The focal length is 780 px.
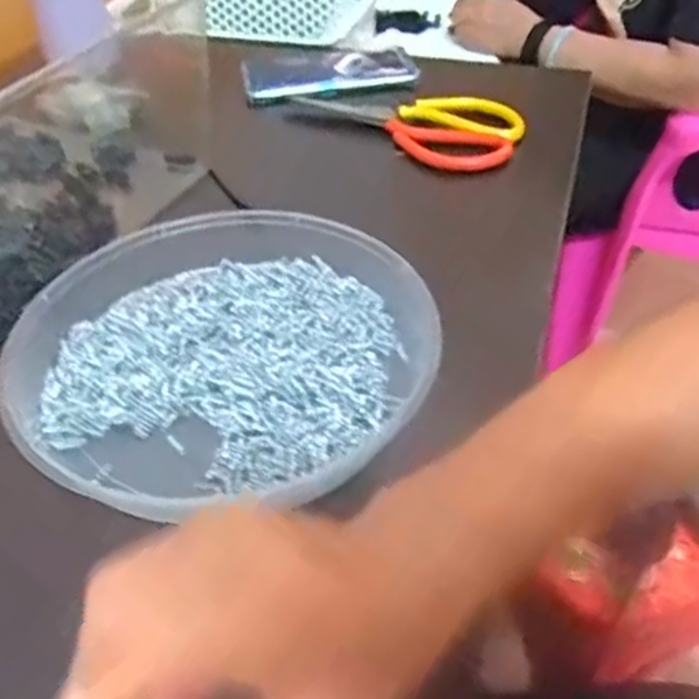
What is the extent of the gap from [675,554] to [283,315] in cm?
47.4

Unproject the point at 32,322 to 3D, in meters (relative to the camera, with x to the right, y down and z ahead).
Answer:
(-0.186, -0.016, 0.459)

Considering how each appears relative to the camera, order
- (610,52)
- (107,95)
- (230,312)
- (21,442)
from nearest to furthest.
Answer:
(21,442), (230,312), (107,95), (610,52)

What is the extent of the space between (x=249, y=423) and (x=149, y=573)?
21.7 centimetres

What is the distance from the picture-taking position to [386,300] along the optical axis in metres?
0.49

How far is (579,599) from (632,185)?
2.005 feet

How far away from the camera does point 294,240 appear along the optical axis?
0.52 metres

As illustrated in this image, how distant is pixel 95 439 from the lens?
1.392 feet

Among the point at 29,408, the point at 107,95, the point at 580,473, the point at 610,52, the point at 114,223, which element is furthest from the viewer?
the point at 610,52

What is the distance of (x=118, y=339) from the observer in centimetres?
47.6

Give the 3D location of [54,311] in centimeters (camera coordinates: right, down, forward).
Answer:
(-17.9, -2.3, 47.5)

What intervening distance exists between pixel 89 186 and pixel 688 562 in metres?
0.61

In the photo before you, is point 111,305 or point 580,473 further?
point 111,305

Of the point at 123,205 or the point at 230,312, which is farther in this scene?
the point at 123,205

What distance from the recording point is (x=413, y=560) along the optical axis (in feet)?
0.83

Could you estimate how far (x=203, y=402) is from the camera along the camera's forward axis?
0.44 metres

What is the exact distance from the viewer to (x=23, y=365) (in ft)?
1.45

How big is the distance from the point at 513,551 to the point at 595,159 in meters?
0.89

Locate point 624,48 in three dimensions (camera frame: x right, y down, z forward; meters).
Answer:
(0.344, -0.376, 0.958)

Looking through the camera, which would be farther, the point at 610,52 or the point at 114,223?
the point at 610,52

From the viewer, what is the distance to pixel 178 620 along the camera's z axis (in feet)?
0.67

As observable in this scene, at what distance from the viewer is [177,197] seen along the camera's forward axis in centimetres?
62.5

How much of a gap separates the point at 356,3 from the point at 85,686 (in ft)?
3.13
